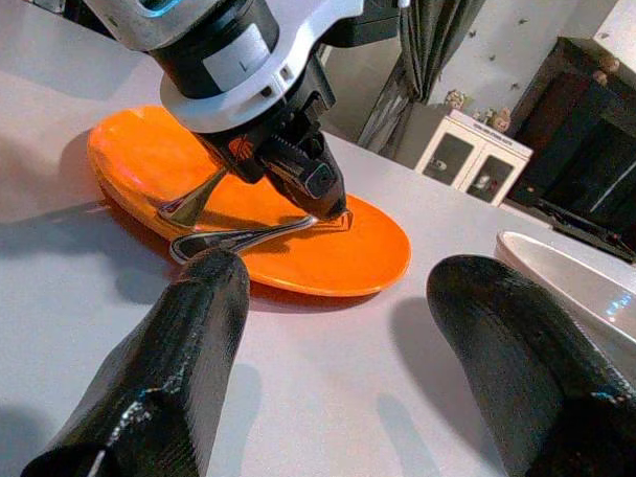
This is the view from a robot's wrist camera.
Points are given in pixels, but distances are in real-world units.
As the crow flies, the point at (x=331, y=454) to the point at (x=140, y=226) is one hundred thirty-five millimetres.
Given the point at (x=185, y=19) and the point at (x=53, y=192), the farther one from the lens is the point at (x=53, y=192).
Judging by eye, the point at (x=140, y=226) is two hundred three millimetres from the camera.
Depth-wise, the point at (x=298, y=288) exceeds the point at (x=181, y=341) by one hundred thirty-three millimetres.
